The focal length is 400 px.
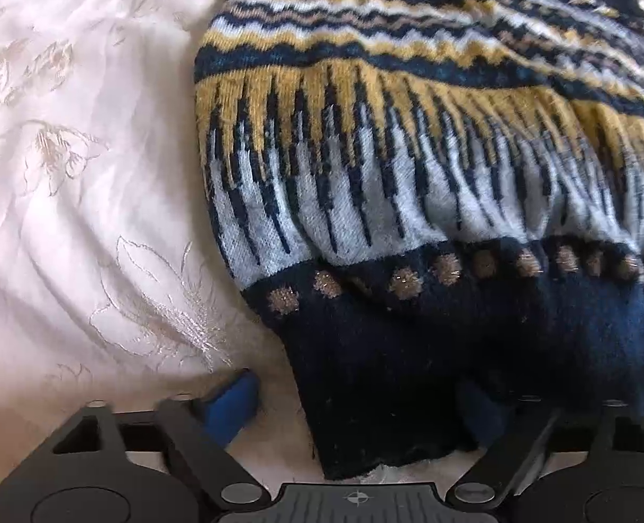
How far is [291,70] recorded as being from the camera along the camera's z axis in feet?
0.505

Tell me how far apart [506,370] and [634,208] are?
0.110 metres

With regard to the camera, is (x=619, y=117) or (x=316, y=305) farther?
(x=619, y=117)

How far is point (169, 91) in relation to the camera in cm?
15.4

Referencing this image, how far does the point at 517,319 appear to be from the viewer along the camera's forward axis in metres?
0.127

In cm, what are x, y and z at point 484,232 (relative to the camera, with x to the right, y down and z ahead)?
(5.8, -1.1, 13.1)

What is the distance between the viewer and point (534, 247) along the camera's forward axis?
13.7 cm

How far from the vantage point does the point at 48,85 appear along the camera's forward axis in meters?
0.161

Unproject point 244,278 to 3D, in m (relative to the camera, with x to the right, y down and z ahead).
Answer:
(-0.025, 0.005, 0.126)

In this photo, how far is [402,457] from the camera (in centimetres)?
11.8

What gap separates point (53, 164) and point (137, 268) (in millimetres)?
69

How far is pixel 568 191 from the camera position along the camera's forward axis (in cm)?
13.4

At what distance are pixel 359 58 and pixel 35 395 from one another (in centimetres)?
19.3

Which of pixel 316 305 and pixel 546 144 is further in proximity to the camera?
pixel 546 144

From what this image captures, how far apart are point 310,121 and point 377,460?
0.403 ft

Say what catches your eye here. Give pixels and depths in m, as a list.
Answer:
- cream embroidered bedspread (70,172): 0.137 m
- knitted sweater (467,156): 0.139 m

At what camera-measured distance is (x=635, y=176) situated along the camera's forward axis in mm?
148
